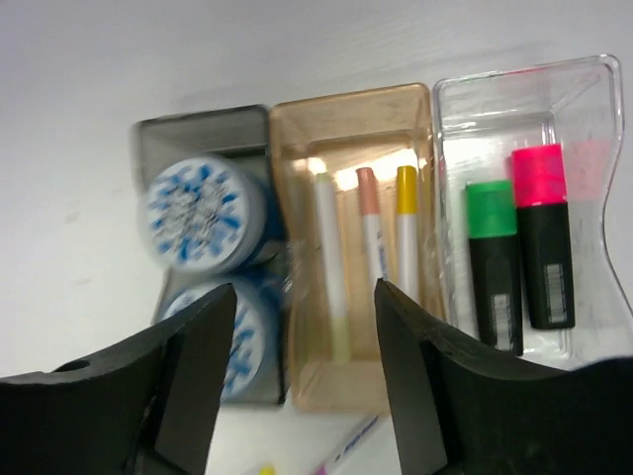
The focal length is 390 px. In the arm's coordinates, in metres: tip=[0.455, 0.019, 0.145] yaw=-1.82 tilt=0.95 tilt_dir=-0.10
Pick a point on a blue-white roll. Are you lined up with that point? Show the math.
Blue-white roll: pixel (253, 350)
Going straight down, the gripper lands at: (344, 280)
Error right in the image ≈ -0.037 m
Error up in the image ≈ -0.032 m
Image right, in the arm's axes = (cos(yaw), sin(yaw)) = (cos(-1.82), sin(-1.82)) = (-0.247, -0.969)
Image up, in the arm's axes = (-sin(yaw), cos(yaw)) = (0.969, -0.247)
Move = error right × image right + error up × image up = -0.037 × (-0.247, -0.969) + (-0.032) × (0.969, -0.247) = (-0.022, 0.044) m
Goal = tip + move = (0.455, 0.019) + (-0.022, 0.044) = (0.433, 0.063) m
Distance to move = √((-0.022)² + 0.044²) = 0.049 m
Lined up (within 0.02 m)? 0.049 ≥ 0.02, so no
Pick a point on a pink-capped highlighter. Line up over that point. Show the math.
Pink-capped highlighter: pixel (537, 165)
Going straight down, the gripper lands at: (344, 280)
Error right in the image ≈ 0.113 m
Error up in the image ≈ 0.064 m
Image right, in the arm's axes = (cos(yaw), sin(yaw)) = (cos(-1.82), sin(-1.82)) = (-0.247, -0.969)
Image up, in the arm's axes = (-sin(yaw), cos(yaw)) = (0.969, -0.247)
Move = error right × image right + error up × image up = 0.113 × (-0.247, -0.969) + 0.064 × (0.969, -0.247) = (0.034, -0.125) m
Goal = tip + move = (0.455, 0.019) + (0.034, -0.125) = (0.489, -0.106) m
Distance to move = √(0.034² + (-0.125)²) = 0.130 m
Lined up already (within 0.02 m)? 0.130 ≥ 0.02, so no
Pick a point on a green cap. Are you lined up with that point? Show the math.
Green cap: pixel (491, 212)
Going straight down, the gripper lands at: (344, 280)
Error right in the image ≈ 0.086 m
Error up in the image ≈ 0.038 m
Image right, in the arm's axes = (cos(yaw), sin(yaw)) = (cos(-1.82), sin(-1.82)) = (-0.247, -0.969)
Image up, in the arm's axes = (-sin(yaw), cos(yaw)) = (0.969, -0.247)
Move = error right × image right + error up × image up = 0.086 × (-0.247, -0.969) + 0.038 × (0.969, -0.247) = (0.016, -0.093) m
Goal = tip + move = (0.455, 0.019) + (0.016, -0.093) = (0.471, -0.074) m
Distance to move = √(0.016² + (-0.093)²) = 0.094 m
Lined up (within 0.02 m)? 0.094 ≥ 0.02, so no
